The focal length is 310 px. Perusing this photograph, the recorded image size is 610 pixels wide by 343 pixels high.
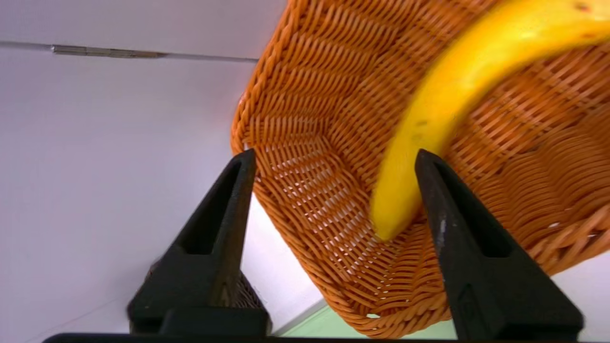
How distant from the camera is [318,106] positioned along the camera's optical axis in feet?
0.887

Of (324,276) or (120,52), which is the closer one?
(120,52)

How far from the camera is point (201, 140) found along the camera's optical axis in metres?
0.265

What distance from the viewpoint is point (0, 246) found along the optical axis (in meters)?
0.224

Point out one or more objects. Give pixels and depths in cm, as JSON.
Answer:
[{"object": "banana", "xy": [457, 81], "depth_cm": 17.3}]

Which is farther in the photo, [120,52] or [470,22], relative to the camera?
[470,22]

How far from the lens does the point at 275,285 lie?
41.9cm

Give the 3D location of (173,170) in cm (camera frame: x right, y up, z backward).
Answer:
(-11.9, 0.2, -27.5)

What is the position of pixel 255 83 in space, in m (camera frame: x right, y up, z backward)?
(-0.039, 0.068, -0.233)

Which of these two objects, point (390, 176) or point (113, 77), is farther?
point (390, 176)

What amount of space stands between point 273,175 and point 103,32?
0.488ft

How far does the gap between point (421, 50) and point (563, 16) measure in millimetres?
92

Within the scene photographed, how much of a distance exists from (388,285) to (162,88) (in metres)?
0.202

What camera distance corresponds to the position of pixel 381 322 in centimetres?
19.5

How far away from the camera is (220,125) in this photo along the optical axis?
0.263 m

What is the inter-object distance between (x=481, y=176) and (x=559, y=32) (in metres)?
0.097

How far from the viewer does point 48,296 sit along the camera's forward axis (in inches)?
12.67

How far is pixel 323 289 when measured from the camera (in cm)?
22.5
